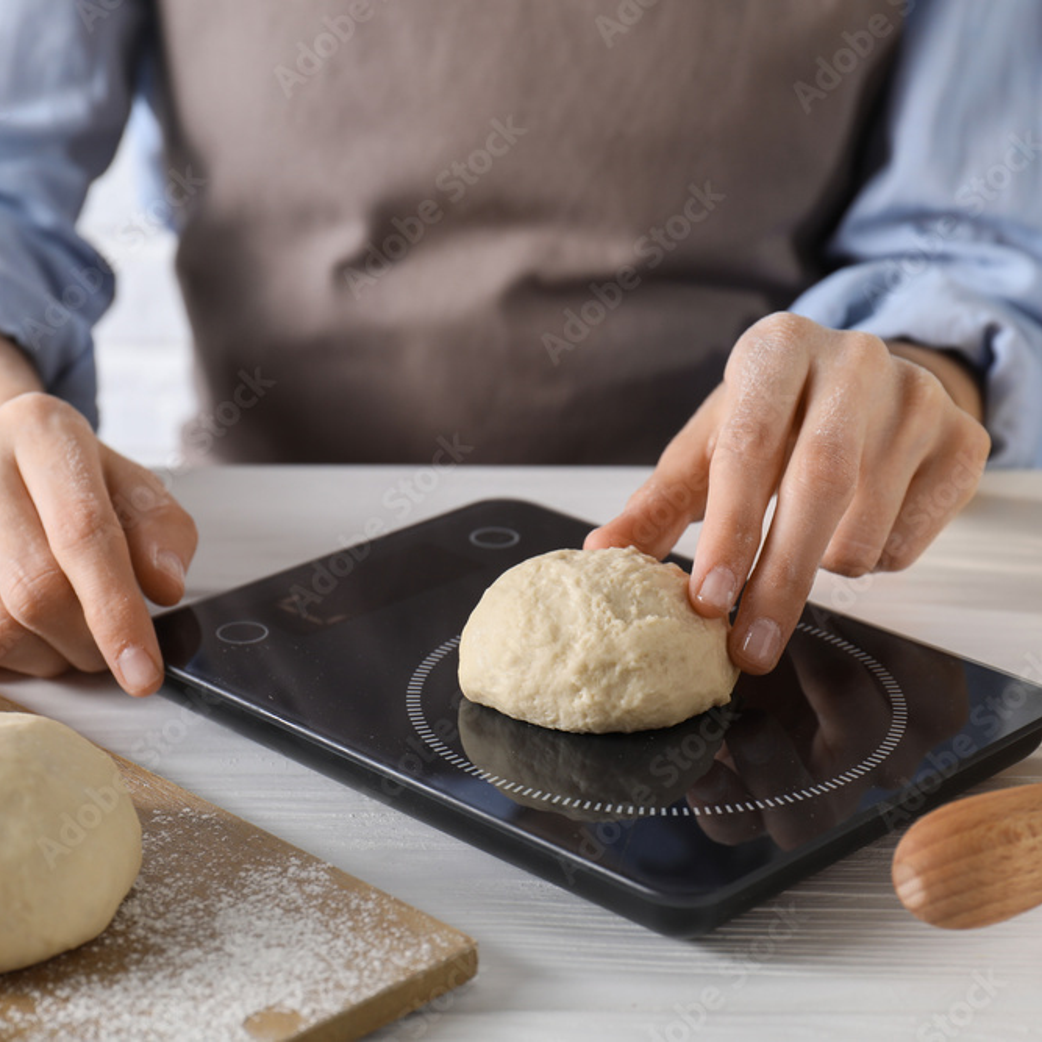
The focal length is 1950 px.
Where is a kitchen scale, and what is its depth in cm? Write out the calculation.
Location: (594, 794)
Edge pixels: (163, 650), (1031, 750)
Size in the image = √((1031 - 163)² + (750 - 650)²) = 874 px
Real size ≈ 23.9 cm
Depth = focal length · real size / size in the image = 1950 · 23.9 / 874 = 53.3 cm
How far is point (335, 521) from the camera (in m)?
0.73
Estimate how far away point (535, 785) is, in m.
0.51
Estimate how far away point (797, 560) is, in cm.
55.9
